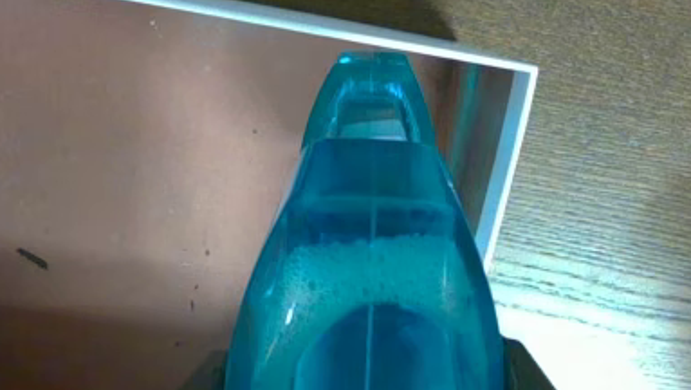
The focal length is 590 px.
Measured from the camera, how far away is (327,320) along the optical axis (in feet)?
0.231

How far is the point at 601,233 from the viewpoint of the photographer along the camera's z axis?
0.254 meters

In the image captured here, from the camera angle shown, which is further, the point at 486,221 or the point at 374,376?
the point at 486,221

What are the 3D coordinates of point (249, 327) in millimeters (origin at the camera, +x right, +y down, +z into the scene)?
(-12, 17, 74)

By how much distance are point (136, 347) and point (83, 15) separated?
14.5 centimetres

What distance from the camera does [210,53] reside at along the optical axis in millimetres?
225

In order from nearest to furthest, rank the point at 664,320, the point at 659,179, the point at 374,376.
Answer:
the point at 374,376
the point at 659,179
the point at 664,320

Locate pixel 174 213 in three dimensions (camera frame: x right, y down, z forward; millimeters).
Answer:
(-72, 8, 245)

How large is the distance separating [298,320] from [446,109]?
0.561 ft

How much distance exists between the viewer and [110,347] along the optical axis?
26.4 centimetres

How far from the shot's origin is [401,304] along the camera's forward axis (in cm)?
7.1

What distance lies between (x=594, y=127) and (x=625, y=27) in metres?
0.040

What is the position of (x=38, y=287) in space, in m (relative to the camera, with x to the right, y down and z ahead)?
(-0.134, 0.041, 0.254)

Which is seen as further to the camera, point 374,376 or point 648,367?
point 648,367

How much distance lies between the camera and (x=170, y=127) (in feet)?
0.767

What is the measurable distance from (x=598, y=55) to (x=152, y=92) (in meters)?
0.177

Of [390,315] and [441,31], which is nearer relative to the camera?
[390,315]

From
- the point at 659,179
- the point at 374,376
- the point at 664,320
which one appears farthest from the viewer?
the point at 664,320

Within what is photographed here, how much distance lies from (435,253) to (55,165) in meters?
0.210

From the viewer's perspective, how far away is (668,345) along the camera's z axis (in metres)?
0.272

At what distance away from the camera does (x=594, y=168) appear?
0.245 meters

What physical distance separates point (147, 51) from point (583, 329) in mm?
223

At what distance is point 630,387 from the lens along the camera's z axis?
0.279m
